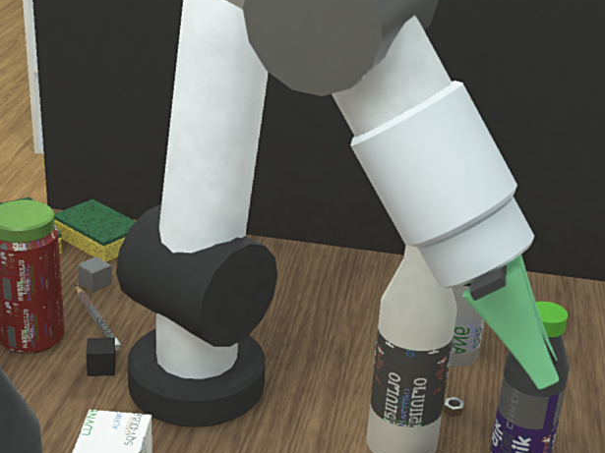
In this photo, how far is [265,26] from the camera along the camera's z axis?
1.947 ft

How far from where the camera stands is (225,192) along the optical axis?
84.6 centimetres

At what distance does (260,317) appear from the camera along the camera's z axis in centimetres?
91.2

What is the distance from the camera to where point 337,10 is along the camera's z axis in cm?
57.0

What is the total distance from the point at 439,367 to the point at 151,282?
9.53 inches

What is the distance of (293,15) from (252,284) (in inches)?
13.60

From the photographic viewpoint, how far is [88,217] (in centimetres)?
117.4

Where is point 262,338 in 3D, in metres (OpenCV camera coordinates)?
(-0.039, 0.108, 1.035)

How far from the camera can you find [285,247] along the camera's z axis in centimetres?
119.5

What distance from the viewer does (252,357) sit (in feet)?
3.108

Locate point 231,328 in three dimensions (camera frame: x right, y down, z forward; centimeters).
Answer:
(-5.8, 8.4, 88.5)

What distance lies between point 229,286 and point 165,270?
0.053m

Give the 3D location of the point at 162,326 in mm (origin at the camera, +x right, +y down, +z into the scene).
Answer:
(-118, 84, 905)

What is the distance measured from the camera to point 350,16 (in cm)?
56.8

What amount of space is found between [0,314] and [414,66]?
1.758ft

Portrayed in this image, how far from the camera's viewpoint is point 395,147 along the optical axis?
0.592 metres

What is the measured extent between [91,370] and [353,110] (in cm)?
46.4
